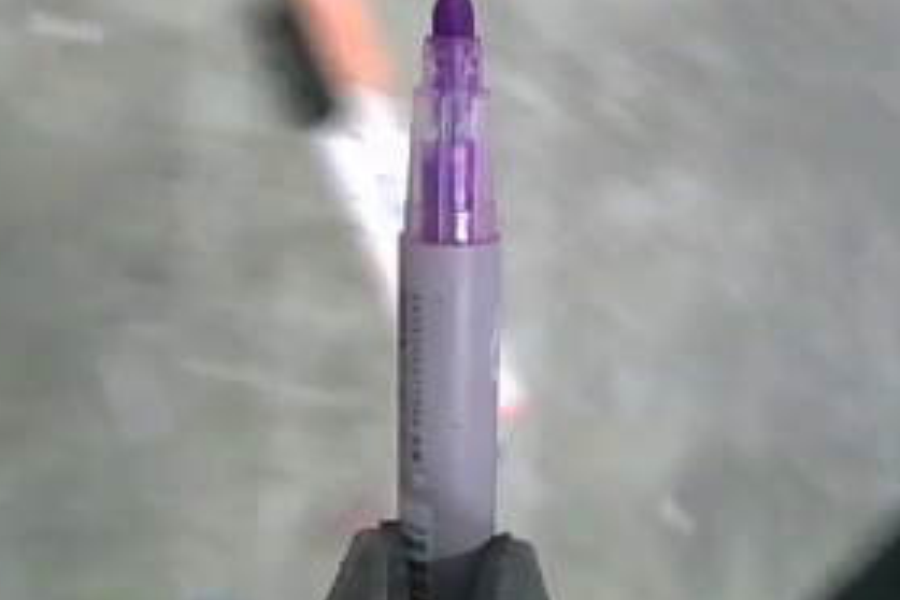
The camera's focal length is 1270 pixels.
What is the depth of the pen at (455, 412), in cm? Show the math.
Physical size ≈ 1.0 cm
Edges: (401, 412), (495, 412)
Size in pixels = 495 - 401 = 94 px
Depth = focal length * physical size / size in pixels = 1270 * 1.0 / 94 = 13.5 cm
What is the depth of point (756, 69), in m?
0.433
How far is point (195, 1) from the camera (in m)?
0.266
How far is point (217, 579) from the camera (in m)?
0.281
